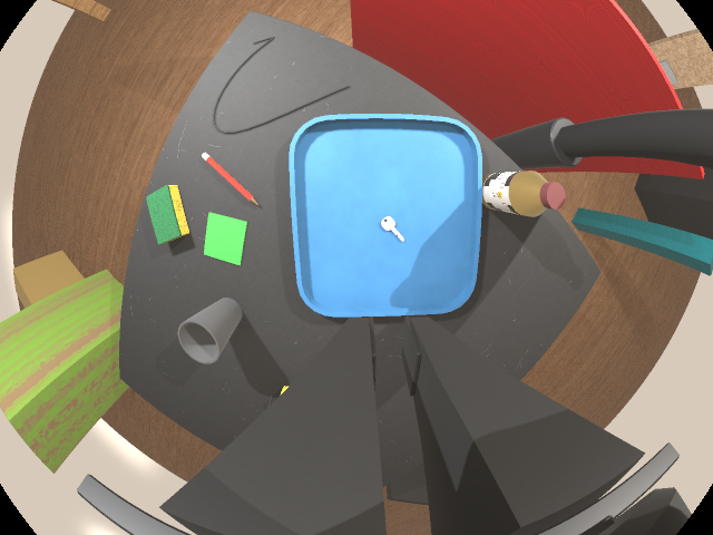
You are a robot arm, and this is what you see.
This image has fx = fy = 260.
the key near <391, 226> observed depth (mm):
371
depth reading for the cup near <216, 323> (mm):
331
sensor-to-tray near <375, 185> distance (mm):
357
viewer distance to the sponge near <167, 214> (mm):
342
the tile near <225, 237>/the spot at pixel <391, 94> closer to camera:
spot at pixel <391, 94>
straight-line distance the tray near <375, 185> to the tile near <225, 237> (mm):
251
